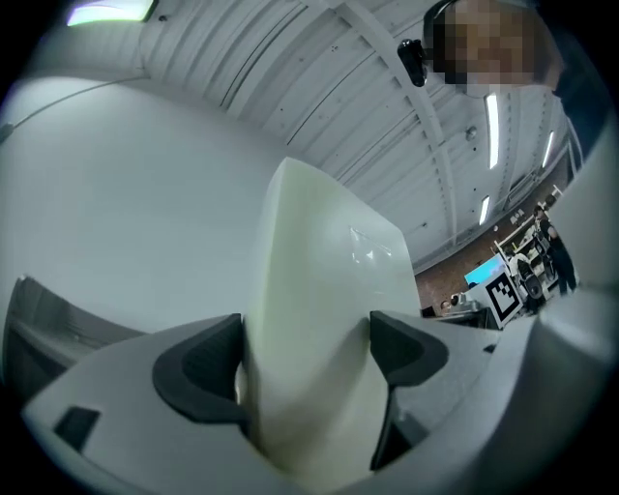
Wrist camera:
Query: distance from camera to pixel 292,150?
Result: 1.34 metres
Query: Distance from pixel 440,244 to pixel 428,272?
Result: 1.19 metres
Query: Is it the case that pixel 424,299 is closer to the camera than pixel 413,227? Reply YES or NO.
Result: NO
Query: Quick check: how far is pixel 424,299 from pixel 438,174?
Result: 4.48 metres
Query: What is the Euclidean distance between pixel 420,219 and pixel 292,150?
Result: 2.92 metres
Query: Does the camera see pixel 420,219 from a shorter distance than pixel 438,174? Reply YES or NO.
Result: NO
